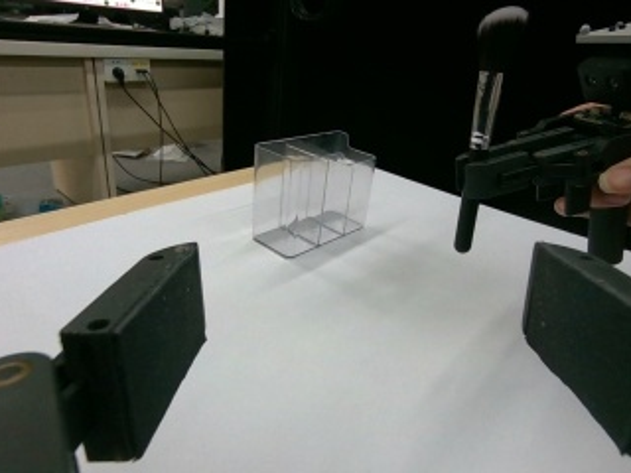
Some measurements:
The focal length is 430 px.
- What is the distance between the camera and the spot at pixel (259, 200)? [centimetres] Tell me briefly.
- 42.9 cm.
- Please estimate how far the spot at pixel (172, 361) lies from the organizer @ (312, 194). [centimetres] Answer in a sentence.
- It's about 34.0 cm.
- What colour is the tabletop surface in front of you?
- The tabletop surface is white.
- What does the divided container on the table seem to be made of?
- It seems to be made of clear plastic.
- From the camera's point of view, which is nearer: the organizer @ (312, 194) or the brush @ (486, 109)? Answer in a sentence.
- Pretty sure it's the brush.
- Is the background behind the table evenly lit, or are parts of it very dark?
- Parts of it are very dark, with a large black area behind the table.
